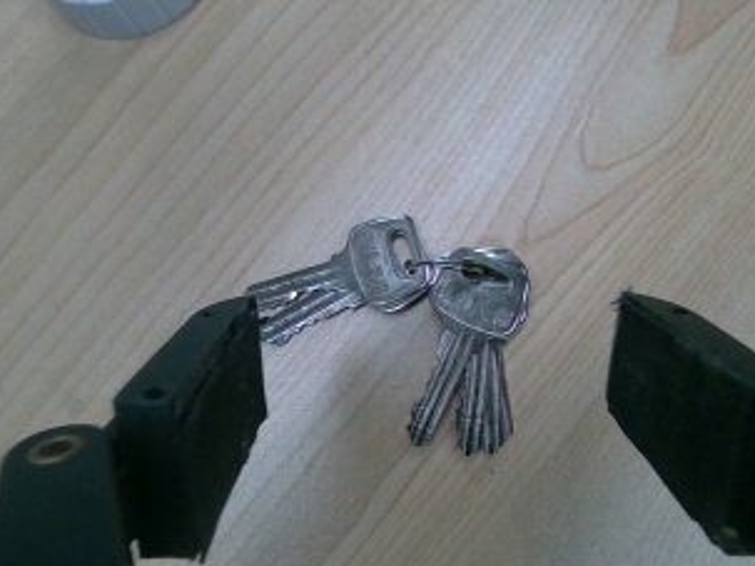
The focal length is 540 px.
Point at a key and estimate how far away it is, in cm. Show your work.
Pixel: (482, 287)
Opposite edges: (458, 441), (490, 249)
Span in pixels = sqrt((490 - 458)^2 + (441 - 249)^2) = 195 px
True span: about 5.2 cm
Depth = focal length * true span / span in pixels = 540 * 5.2 / 195 = 14.4 cm
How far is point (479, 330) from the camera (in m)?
0.142
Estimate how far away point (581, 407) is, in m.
0.140
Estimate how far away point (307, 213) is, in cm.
15.5
